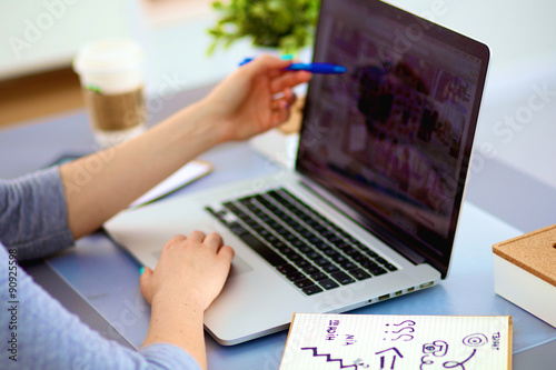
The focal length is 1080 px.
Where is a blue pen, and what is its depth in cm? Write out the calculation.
Pixel: (311, 68)
Edges: (239, 63), (346, 70)
Size in the image = sqrt((346 - 239)**2 + (70 - 63)**2) = 107 px
Actual size ~ 12.2 cm
Distance from the camera = focal length * actual size / size in the image = 1080 * 12.2 / 107 = 123.1 cm
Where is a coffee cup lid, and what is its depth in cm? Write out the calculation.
Pixel: (109, 57)
Edges: (73, 61), (142, 51)
Size in the image = sqrt((142 - 73)**2 + (61 - 51)**2) = 70 px
Actual size ~ 9.2 cm
Distance from the camera = focal length * actual size / size in the image = 1080 * 9.2 / 70 = 141.9 cm
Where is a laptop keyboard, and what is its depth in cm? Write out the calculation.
Pixel: (299, 241)
Edges: (206, 208), (395, 270)
Size in the image = sqrt((395 - 206)**2 + (270 - 208)**2) = 199 px
Actual size ~ 21.3 cm
Distance from the camera = focal length * actual size / size in the image = 1080 * 21.3 / 199 = 115.6 cm
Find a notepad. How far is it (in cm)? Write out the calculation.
Pixel: (398, 342)
Edges: (287, 342), (509, 342)
Size in the image = 509 - 287 = 222 px
Actual size ~ 20.4 cm
Distance from the camera = focal length * actual size / size in the image = 1080 * 20.4 / 222 = 99.2 cm
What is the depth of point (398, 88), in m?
1.14
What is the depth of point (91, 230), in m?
1.21
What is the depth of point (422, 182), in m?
1.12
